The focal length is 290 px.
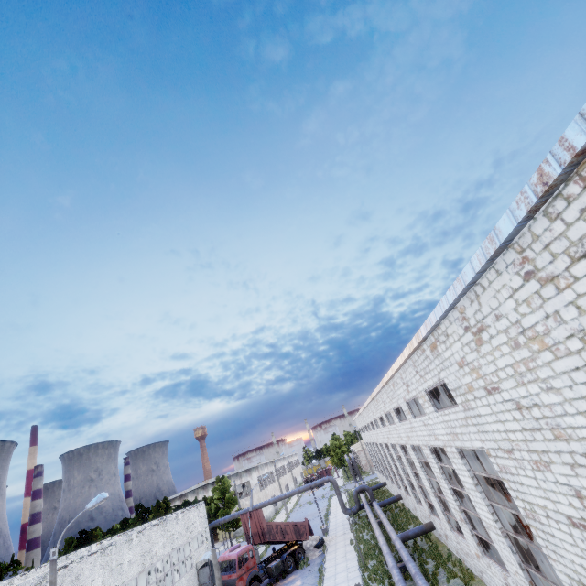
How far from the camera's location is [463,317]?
8531 millimetres

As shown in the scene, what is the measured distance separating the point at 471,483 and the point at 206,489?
5998 centimetres

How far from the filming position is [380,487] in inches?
1757

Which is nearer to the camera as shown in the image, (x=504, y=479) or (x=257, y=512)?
(x=504, y=479)

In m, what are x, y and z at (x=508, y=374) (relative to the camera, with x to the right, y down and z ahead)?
(5.52, 2.07, 7.50)

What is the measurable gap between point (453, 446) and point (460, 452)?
31cm

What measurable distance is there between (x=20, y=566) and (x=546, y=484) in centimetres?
5711

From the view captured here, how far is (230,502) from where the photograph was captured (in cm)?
4178

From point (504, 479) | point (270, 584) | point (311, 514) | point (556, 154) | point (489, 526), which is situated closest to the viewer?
point (556, 154)

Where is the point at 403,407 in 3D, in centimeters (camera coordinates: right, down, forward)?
(710, 740, 1886)

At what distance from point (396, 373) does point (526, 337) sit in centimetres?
1158

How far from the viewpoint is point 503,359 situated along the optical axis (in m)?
7.50

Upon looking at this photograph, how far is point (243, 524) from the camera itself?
1148 inches

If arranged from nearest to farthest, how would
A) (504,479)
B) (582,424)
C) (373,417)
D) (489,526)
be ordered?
(582,424) < (504,479) < (489,526) < (373,417)

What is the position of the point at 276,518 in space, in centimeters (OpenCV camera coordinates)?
(-334, 4456, 5784)

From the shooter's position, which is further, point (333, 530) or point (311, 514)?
point (311, 514)

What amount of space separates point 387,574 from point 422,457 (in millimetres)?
7909

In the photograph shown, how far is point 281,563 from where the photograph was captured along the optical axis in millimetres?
26750

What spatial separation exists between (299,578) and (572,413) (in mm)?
30140

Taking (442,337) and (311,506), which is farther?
(311,506)

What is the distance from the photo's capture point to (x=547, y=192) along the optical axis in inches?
183

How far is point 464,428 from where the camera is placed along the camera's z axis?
36.6 ft

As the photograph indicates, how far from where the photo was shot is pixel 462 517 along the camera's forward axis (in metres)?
15.2
